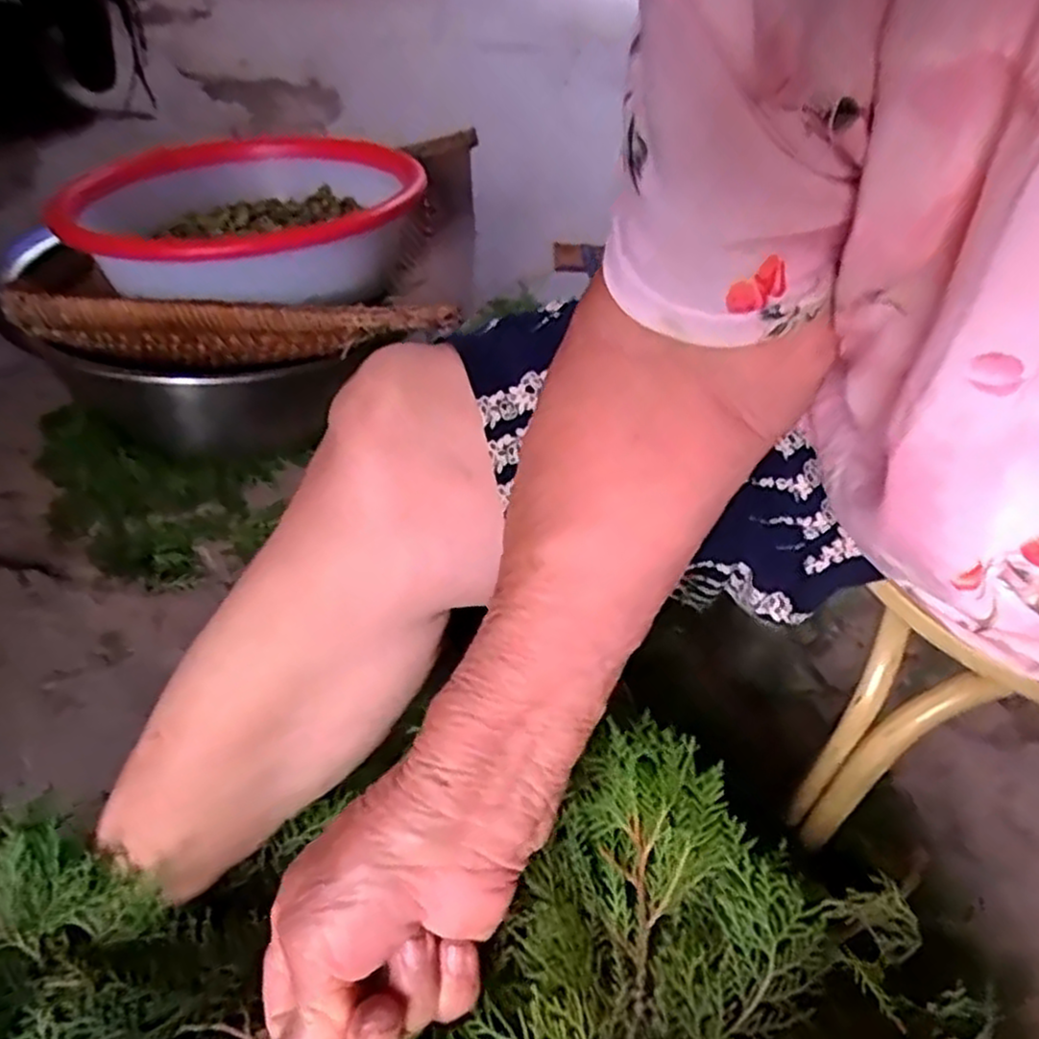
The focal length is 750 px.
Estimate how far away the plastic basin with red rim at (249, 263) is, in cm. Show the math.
Opposite edges: (45, 208), (416, 208)
Physical size: about 38.5 cm
Size in pixels = 416 - 45 = 371 px
Distance = focal length * physical size / size in pixels = 750 * 38.5 / 371 = 77.8 cm
